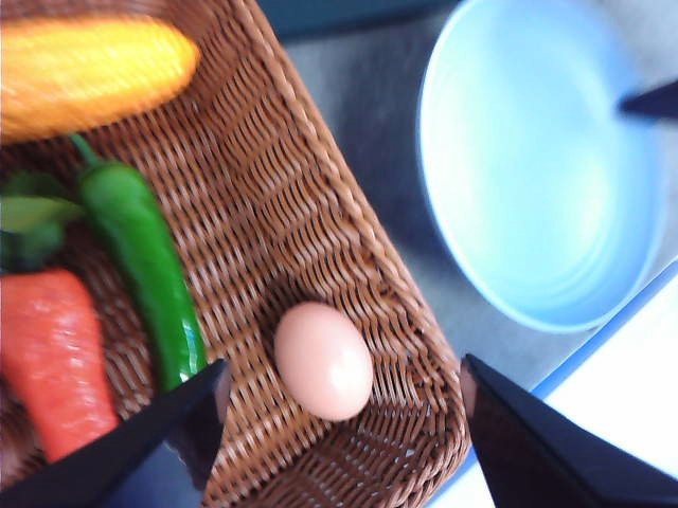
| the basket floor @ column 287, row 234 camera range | 25.9 centimetres. |
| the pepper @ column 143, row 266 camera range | 20.9 centimetres. |
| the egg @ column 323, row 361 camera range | 22.7 centimetres. |
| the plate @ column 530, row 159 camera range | 37.4 centimetres. |
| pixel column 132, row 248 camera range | 20.8 centimetres. |
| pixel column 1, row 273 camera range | 18.5 centimetres. |
